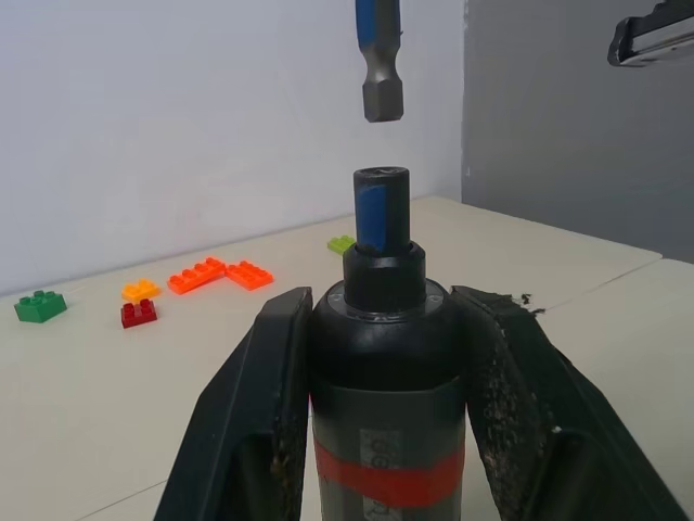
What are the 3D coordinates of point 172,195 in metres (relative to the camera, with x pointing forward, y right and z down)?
(0.586, -0.238, -0.086)

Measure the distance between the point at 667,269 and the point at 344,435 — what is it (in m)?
0.492

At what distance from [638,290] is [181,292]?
1.522 ft

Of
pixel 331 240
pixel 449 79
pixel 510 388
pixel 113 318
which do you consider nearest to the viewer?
pixel 510 388

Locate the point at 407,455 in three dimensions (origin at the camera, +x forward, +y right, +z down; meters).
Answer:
(0.081, 0.011, 0.037)

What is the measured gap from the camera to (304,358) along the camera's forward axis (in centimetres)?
8.2

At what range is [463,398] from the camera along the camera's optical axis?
0.279 ft

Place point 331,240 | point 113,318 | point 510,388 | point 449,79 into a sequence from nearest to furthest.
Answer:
1. point 510,388
2. point 113,318
3. point 331,240
4. point 449,79

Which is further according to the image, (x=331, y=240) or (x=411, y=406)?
(x=331, y=240)

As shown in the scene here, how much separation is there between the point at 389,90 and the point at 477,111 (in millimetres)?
766

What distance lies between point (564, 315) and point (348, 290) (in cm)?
35.1

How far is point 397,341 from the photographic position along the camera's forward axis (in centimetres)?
7.8

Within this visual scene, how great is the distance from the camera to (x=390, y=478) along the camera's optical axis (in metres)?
0.083

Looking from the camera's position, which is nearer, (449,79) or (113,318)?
(113,318)

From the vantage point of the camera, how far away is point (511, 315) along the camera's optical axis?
75 millimetres

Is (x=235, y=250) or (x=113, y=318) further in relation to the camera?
(x=235, y=250)

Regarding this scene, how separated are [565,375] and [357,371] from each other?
0.034 m

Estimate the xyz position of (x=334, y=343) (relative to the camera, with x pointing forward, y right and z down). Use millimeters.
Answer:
(81, -3, 16)

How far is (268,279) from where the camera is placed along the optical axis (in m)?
0.492

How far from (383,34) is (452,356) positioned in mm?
59

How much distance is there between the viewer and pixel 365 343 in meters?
0.078

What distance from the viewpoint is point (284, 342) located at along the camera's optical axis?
0.072 m

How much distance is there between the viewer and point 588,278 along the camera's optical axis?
0.445m
